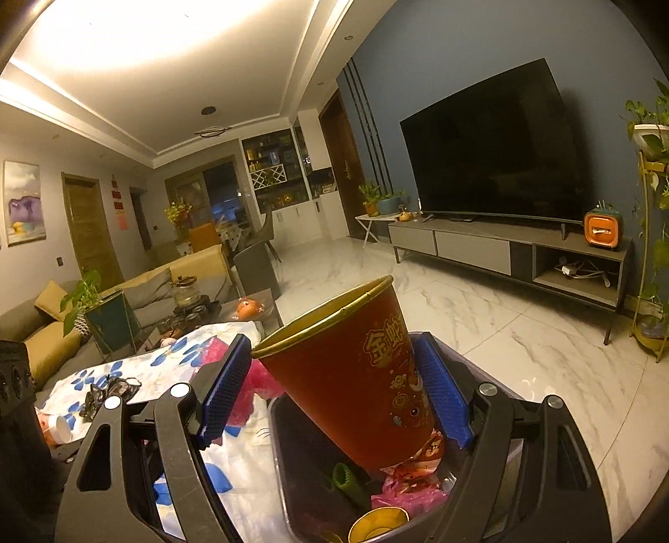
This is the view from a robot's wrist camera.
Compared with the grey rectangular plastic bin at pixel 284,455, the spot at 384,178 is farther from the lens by 262 cm.
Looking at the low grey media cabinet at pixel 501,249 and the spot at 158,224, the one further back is the spot at 158,224.
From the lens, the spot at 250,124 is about 423 cm away.
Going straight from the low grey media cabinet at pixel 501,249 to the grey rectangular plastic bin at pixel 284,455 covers 136 cm.
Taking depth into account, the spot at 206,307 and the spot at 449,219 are 178 cm apart.
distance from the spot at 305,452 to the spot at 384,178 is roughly 297 cm
